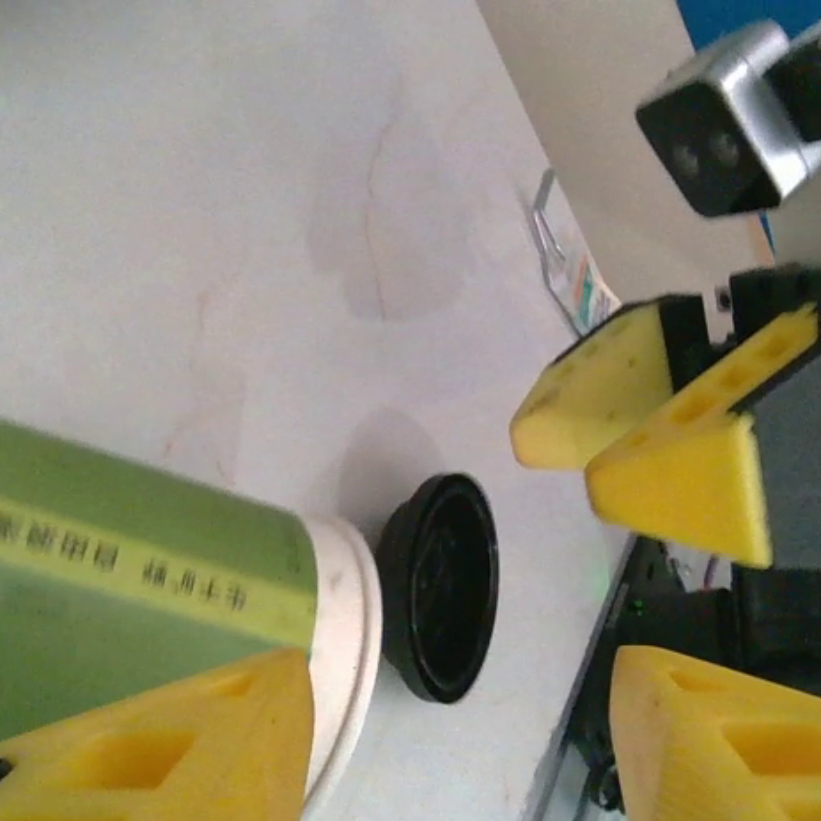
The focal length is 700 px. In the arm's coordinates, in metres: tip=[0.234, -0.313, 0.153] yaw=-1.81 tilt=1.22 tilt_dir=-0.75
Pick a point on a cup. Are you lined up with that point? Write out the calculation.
Cup: pixel (94, 568)
Where the gripper would land if lowered vertically: (11, 743)
Offset right in the image ≈ -0.022 m, after correcting for the viewing angle (in raw pixels, the point is right of the landing spot)
Offset up in the image ≈ 0.024 m
Image right, in the arm's axes = (cos(yaw), sin(yaw)) = (cos(-1.81), sin(-1.81)) = (-0.237, -0.972)
Image up, in the arm's axes = (-sin(yaw), cos(yaw)) = (0.972, -0.237)
Move = offset right × image right + offset up × image up = -0.022 × (-0.237, -0.972) + 0.024 × (0.972, -0.237) = (0.029, 0.016) m
Target = tip + move = (0.234, -0.313) + (0.029, 0.016) = (0.263, -0.297) m
Distance to move = √(0.029² + 0.016²) = 0.033 m
Lined up (within 0.02 m)? 0.033 ≥ 0.02, so no
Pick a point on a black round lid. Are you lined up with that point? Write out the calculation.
Black round lid: pixel (438, 586)
Where the gripper would land if lowered vertically: (11, 743)
Offset right in the image ≈ 0.143 m
Offset up in the image ≈ 0.069 m
Image right, in the arm's axes = (cos(yaw), sin(yaw)) = (cos(-1.81), sin(-1.81)) = (-0.237, -0.972)
Image up, in the arm's axes = (-sin(yaw), cos(yaw)) = (0.972, -0.237)
Move = offset right × image right + offset up × image up = 0.143 × (-0.237, -0.972) + 0.069 × (0.972, -0.237) = (0.033, -0.155) m
Target = tip + move = (0.234, -0.313) + (0.033, -0.155) = (0.267, -0.468) m
Distance to move = √(0.033² + (-0.155)²) = 0.158 m
Lined up (within 0.02 m)? 0.158 ≥ 0.02, so no
